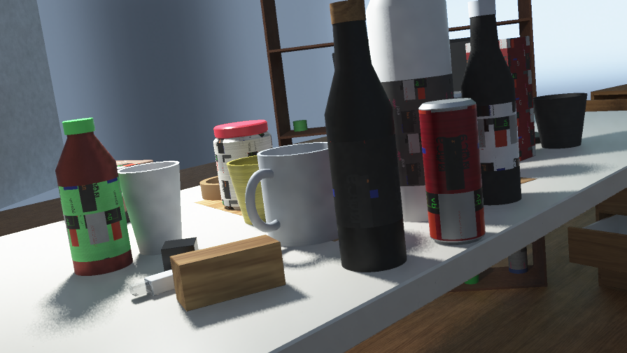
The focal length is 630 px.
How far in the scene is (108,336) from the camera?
475mm

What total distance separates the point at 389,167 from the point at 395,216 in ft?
0.143

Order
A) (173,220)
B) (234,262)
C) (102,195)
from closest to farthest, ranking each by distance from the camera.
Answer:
1. (234,262)
2. (102,195)
3. (173,220)

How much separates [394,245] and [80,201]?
313mm

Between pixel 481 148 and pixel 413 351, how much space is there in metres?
1.132

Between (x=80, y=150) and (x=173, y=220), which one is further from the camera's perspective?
(x=173, y=220)

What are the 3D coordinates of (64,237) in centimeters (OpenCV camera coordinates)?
(-32.6, 8.0, 82.5)

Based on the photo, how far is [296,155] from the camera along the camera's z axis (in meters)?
0.636

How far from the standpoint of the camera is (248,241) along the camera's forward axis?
54.6 centimetres

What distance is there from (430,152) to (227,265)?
215 mm

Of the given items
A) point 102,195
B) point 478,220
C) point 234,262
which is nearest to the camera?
point 234,262

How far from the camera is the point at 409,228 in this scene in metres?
0.672

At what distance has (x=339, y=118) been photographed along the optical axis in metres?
0.531

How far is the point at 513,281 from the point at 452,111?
169.9 cm

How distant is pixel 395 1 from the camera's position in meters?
0.657

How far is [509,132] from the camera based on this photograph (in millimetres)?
713

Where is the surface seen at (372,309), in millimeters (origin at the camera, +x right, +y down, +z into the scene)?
(46, 103, 486)

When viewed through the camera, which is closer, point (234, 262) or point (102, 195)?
point (234, 262)

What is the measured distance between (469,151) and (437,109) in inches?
1.94

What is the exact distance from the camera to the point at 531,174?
0.874 meters

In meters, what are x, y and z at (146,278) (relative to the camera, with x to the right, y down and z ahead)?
(-0.148, 0.090, 0.560)

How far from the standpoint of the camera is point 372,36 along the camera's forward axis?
685mm
